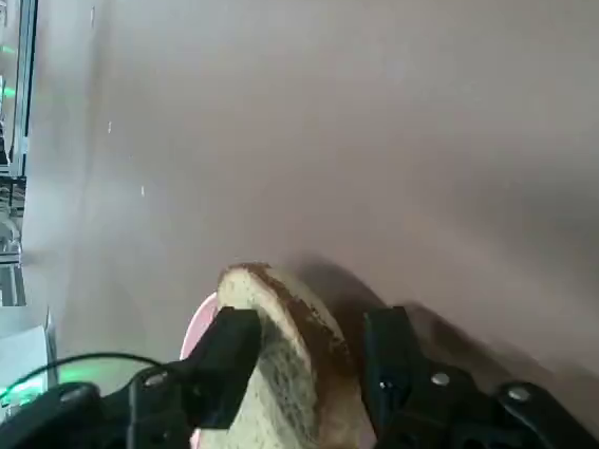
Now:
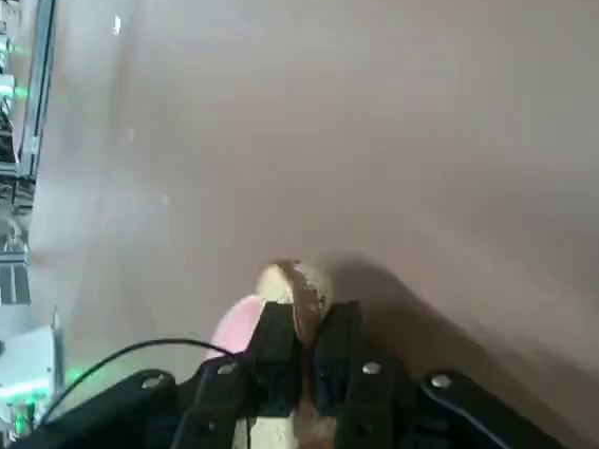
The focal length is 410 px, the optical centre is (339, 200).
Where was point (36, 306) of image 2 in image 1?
[32, 308]
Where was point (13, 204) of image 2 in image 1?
[10, 206]
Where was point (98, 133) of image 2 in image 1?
[80, 132]
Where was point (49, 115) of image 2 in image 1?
[35, 115]
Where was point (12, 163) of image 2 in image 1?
[5, 164]
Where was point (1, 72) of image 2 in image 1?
out of view
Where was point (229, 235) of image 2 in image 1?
[202, 233]
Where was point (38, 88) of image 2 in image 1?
[26, 87]
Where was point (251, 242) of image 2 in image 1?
[223, 241]
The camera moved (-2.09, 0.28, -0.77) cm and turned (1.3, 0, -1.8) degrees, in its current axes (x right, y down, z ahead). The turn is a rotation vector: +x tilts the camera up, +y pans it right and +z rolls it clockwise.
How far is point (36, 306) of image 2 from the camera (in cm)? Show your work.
In image 1: (32, 308)
Lens distortion: small
Without the rotation = (32, 308) rotated by (-1.3, 0, 1.8) degrees = (27, 308)
Shift in x = 27 - 36 = -9 px, too small to triangulate
Estimated depth: about 116.9 cm
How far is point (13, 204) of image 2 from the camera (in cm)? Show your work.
In image 1: (10, 206)
Lens distortion: small
Without the rotation = (10, 206) rotated by (-1.3, 0, 1.8) degrees = (10, 205)
Shift in x = 10 - 13 = -3 px, too small to triangulate
Estimated depth: about 473.5 cm
